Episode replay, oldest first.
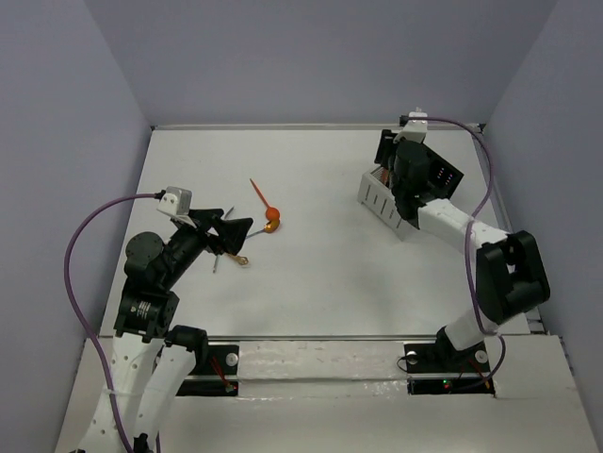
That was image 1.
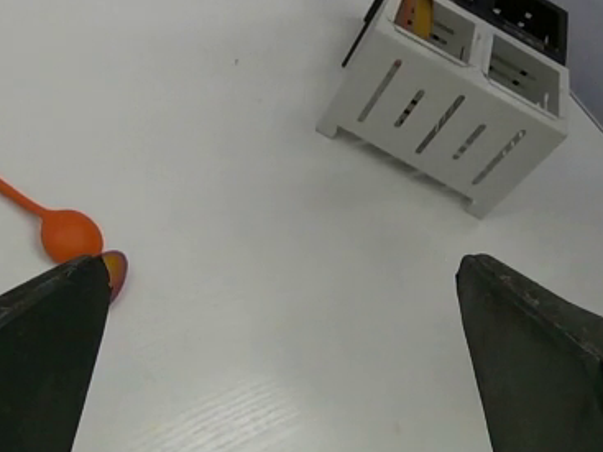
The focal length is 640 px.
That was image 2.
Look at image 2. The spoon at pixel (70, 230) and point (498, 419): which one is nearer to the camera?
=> Point (498, 419)
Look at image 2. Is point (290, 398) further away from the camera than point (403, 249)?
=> Nope
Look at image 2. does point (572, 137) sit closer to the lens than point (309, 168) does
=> Nope
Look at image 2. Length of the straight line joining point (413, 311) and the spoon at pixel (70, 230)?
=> About 27.8 centimeters
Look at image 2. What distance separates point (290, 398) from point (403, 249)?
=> About 18.4 centimeters
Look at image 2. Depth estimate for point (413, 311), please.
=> About 53.9 centimeters
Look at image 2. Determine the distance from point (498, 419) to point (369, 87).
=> About 46.1 centimeters
